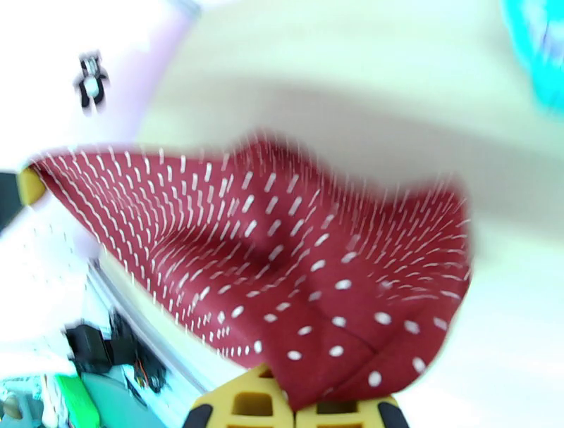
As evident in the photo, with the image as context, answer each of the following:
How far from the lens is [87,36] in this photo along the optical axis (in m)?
0.433

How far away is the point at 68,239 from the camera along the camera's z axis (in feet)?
1.847

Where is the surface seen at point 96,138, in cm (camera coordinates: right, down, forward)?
(-45.6, -19.8, 56.3)

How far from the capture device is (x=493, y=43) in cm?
23.3

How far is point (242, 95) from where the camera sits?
0.418 m

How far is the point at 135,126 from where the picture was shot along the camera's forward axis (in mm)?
633

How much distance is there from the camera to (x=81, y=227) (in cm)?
59.0

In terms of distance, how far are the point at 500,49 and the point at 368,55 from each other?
17.7cm

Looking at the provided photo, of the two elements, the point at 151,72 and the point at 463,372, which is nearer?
the point at 463,372

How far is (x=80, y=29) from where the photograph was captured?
0.408 meters

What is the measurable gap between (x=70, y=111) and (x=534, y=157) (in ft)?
2.656

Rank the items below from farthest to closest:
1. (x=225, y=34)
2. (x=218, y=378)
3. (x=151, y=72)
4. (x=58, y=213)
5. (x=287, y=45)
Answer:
(x=151, y=72) > (x=58, y=213) > (x=225, y=34) > (x=287, y=45) > (x=218, y=378)

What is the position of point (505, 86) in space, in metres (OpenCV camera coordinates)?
(0.236, -0.148, 0.225)

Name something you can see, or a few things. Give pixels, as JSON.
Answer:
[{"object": "cloth", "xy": [296, 267]}]

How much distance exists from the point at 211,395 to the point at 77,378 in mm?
913

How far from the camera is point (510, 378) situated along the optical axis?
18.2 cm

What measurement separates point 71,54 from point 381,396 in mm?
755
